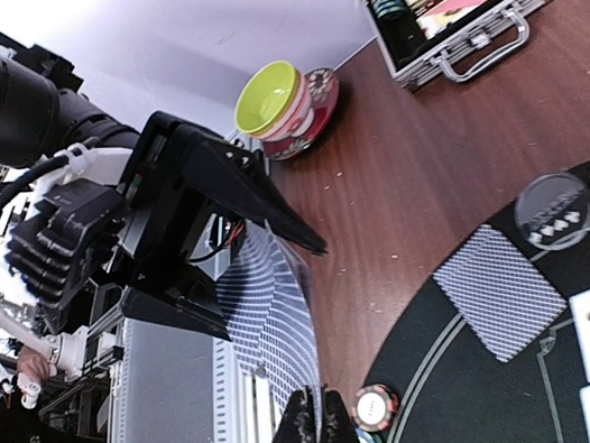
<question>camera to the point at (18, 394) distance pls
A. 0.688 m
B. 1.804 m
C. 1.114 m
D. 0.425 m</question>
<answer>A</answer>
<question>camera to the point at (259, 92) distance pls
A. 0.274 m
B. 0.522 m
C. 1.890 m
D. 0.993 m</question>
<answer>B</answer>
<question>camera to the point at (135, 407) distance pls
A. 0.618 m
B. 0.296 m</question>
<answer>A</answer>
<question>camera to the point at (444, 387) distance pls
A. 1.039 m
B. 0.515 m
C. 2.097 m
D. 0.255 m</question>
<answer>D</answer>
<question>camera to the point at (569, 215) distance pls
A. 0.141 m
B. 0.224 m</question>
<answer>B</answer>
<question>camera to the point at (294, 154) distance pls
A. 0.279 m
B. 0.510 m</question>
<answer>B</answer>
